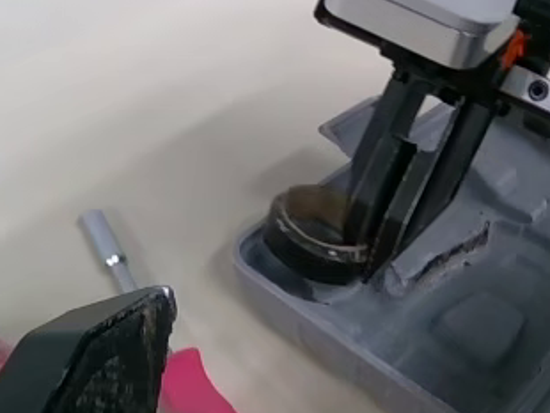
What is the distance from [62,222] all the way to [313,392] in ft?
0.381

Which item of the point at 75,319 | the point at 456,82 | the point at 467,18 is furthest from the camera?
the point at 456,82

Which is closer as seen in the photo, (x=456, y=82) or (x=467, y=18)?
(x=467, y=18)

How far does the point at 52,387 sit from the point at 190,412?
0.141 meters

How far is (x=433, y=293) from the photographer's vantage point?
9.55 inches

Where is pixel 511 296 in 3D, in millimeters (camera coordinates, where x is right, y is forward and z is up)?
(85, 244, -33)

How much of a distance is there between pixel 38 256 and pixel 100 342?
0.189 metres

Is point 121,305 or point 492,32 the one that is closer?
point 121,305

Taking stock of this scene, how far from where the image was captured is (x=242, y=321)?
23.7 cm

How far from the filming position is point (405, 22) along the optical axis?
0.154 meters

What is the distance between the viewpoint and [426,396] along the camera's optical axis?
0.670 ft

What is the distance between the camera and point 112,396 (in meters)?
0.080

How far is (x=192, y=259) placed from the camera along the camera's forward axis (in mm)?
257

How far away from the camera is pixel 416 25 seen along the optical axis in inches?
6.04

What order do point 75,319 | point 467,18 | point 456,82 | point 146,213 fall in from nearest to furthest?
point 75,319, point 467,18, point 456,82, point 146,213

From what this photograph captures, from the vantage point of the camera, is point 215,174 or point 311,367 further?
point 215,174

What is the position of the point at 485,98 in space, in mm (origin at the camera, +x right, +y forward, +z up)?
(61, 198, 31)

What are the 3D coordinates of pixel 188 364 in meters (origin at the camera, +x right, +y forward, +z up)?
(-0.025, 0.214, -0.048)

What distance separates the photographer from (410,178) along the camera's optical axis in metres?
0.224

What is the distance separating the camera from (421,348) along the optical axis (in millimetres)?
224

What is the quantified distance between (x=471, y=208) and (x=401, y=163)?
0.230ft

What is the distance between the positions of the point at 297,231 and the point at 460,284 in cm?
6.3

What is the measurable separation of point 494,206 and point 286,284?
3.96 inches
